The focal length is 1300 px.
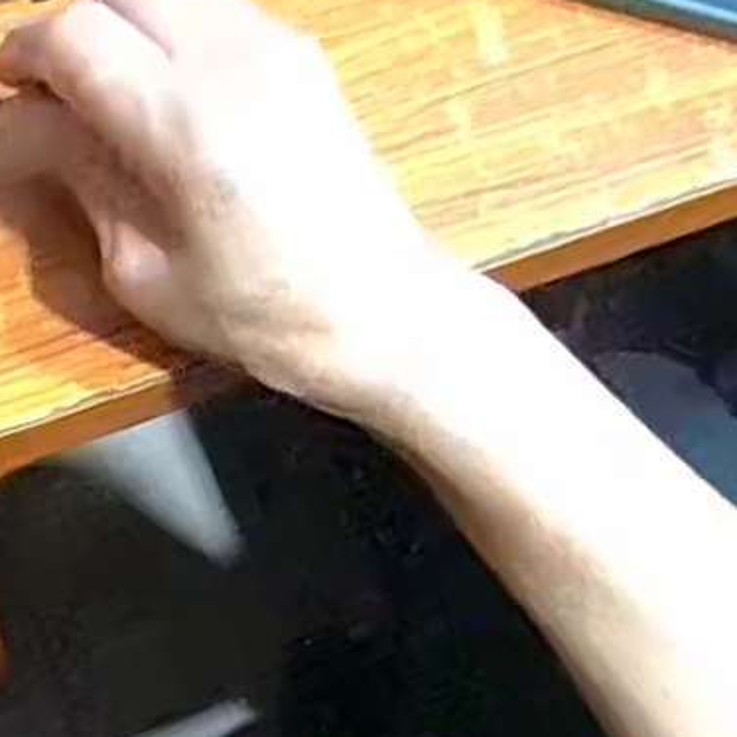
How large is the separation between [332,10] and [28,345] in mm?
141

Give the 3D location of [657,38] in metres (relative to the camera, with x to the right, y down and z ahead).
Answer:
(0.089, -0.103, 0.411)

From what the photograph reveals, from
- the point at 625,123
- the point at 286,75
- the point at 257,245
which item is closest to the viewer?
the point at 257,245

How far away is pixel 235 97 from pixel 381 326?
0.066 metres

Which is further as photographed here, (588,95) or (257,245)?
(588,95)

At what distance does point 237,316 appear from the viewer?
1.007ft

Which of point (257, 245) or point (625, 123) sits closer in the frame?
point (257, 245)

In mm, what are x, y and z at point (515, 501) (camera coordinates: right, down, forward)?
(36, 33, 328)

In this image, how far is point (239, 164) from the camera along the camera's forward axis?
29.8cm

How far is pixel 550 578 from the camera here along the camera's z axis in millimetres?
334

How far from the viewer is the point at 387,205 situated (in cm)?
34.0

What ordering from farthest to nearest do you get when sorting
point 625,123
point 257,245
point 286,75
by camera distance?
point 625,123, point 286,75, point 257,245

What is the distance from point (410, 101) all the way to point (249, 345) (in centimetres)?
11.6

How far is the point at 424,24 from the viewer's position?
0.401m

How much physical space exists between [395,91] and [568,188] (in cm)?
5.9

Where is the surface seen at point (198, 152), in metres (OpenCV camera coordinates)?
(-0.038, -0.048, 0.288)

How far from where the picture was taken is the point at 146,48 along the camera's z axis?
30.1 cm

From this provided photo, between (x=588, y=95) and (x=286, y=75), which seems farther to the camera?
(x=588, y=95)

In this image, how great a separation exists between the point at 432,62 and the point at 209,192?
13.0 cm

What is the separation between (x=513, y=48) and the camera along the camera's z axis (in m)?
0.404

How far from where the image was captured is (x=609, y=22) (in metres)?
0.411

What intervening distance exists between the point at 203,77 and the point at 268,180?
0.028 metres

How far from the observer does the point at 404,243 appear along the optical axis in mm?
338
